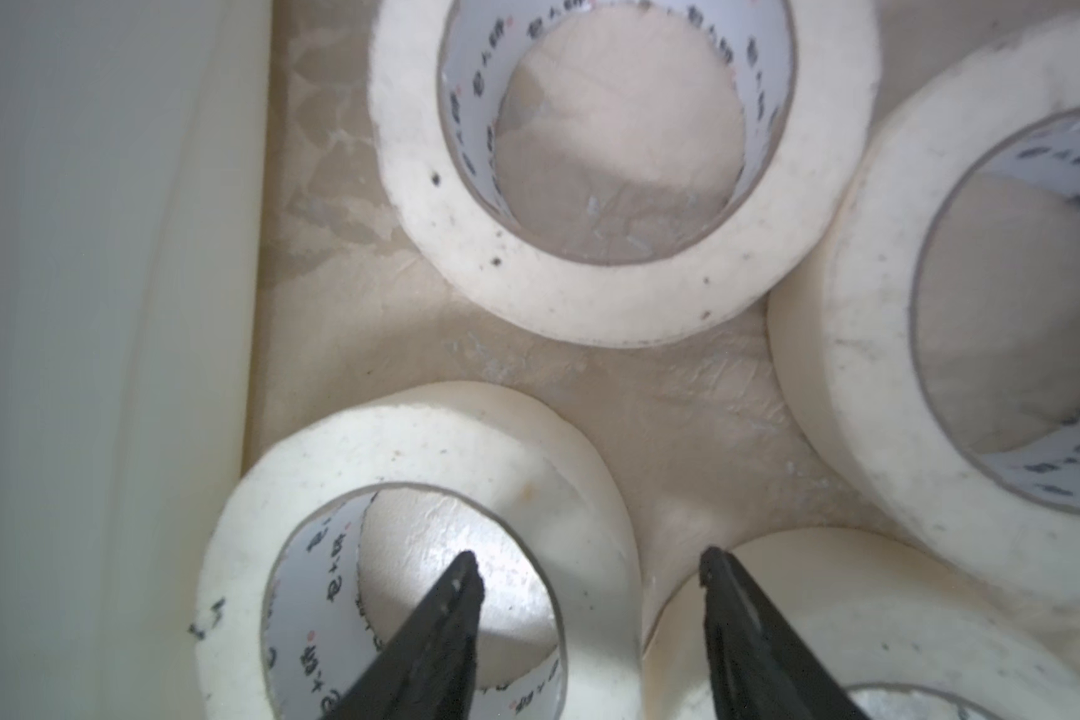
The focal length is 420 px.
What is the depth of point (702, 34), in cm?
12.8
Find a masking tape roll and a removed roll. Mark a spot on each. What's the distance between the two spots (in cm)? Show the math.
Masking tape roll: at (1067, 517), depth ≈ 9.1 cm
Removed roll: at (791, 21), depth ≈ 9.2 cm
Gap in the image plane ≈ 11.6 cm
Depth gap = 9.2 - 9.1 = 0.1 cm
Total distance = √(gap in the image plane² + depth gap²) = √(11.6² + 0.1²) = 11.6 cm
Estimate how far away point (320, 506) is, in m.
0.105
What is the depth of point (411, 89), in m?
0.099
